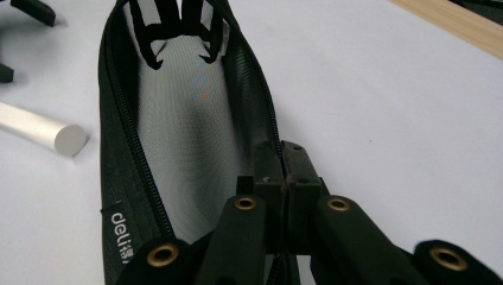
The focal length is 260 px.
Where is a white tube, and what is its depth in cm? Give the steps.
Pixel: (62, 137)
Endpoints: (37, 142), (44, 118)
Size in the image = sqrt((44 - 37)^2 + (142 - 118)^2) = 25 px
True size: about 2.0 cm
Distance = focal length * true size / size in the image = 260 * 2.0 / 25 = 20.8 cm
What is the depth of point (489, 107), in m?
0.228
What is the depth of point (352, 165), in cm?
20.3
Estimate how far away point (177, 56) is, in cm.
20.7
